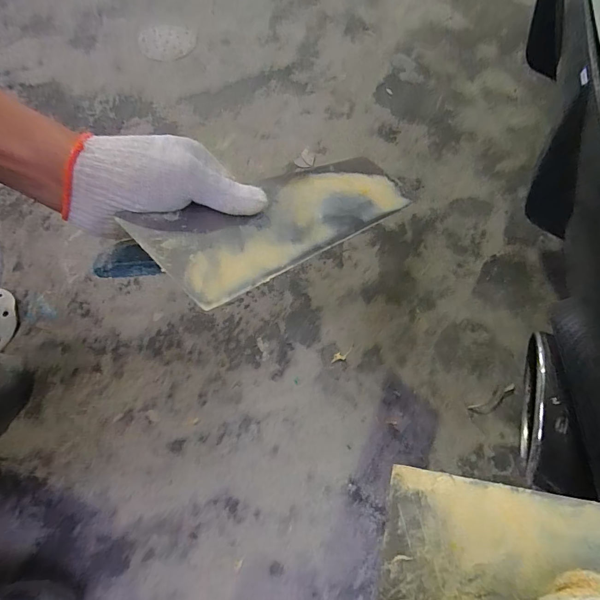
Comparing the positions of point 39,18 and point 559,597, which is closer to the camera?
point 559,597

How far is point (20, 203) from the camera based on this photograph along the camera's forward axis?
67.9cm

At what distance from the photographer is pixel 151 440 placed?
54.5 cm

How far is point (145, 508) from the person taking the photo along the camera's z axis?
51.1 cm

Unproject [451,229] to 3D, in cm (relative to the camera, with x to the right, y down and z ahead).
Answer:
(29.5, -13.8, 69.9)

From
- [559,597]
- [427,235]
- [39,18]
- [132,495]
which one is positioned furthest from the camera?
[39,18]

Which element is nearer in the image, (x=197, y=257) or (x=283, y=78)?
(x=197, y=257)

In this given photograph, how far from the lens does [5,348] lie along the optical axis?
23.36 inches

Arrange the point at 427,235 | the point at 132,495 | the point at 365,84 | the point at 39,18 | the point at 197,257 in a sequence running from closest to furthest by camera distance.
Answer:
the point at 197,257, the point at 132,495, the point at 427,235, the point at 365,84, the point at 39,18

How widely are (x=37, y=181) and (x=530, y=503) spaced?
1.147 ft

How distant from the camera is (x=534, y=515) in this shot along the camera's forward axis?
17.3 cm

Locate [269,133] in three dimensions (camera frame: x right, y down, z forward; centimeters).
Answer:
(-6.8, -37.6, 81.2)

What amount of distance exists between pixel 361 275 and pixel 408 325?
0.122 metres

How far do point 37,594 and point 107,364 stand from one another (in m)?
0.295

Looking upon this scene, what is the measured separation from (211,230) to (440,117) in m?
0.785

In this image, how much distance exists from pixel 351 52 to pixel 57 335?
937mm

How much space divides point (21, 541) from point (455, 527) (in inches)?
23.14

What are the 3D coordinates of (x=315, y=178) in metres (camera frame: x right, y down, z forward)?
(0.017, -0.128, 0.378)

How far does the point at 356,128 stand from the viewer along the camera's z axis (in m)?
0.806

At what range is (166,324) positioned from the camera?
24.26 inches

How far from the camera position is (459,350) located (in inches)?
23.85

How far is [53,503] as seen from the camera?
0.510 metres

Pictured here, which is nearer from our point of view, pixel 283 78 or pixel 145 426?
pixel 145 426
